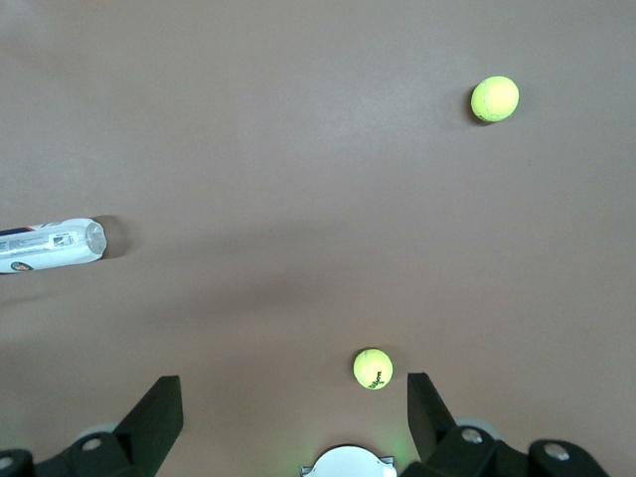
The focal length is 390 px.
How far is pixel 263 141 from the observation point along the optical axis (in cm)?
63.0

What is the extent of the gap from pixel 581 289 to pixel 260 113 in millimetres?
633

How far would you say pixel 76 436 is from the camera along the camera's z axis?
0.75 m

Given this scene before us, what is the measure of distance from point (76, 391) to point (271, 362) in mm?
385

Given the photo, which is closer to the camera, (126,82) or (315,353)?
(126,82)

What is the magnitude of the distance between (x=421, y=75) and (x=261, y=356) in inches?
21.92

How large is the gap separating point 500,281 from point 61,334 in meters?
0.81

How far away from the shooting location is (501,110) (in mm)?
569

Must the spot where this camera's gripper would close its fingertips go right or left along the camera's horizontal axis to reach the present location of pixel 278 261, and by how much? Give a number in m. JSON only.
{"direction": "left", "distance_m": 0.062}

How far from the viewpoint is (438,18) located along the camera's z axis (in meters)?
0.59

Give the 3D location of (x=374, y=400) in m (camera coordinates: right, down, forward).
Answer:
(0.102, 0.305, 0.726)

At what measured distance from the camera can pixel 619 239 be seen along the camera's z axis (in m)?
0.65

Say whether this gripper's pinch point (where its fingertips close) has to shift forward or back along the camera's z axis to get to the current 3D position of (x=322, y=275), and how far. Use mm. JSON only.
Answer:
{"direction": "forward", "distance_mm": 513}

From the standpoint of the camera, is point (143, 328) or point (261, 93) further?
point (143, 328)

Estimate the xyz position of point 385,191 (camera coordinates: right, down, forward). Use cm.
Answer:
(10.8, -8.2, 64.4)

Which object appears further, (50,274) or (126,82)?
(50,274)

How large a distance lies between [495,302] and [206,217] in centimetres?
52.9

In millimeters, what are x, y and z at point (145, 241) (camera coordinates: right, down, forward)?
(-306, 3, 669)

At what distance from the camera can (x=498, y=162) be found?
63.2 cm

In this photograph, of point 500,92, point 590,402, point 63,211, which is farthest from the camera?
point 590,402

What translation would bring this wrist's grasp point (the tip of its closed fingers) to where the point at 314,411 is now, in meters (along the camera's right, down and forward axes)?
(-0.001, 0.269, 0.569)

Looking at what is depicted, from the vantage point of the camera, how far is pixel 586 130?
0.62 m

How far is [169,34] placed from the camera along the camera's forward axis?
59.7cm

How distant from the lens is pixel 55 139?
0.63 meters

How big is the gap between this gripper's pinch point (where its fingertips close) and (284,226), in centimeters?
50.5

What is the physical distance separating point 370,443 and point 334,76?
0.68 metres

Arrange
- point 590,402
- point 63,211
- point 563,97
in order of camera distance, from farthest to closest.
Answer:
point 590,402 → point 63,211 → point 563,97
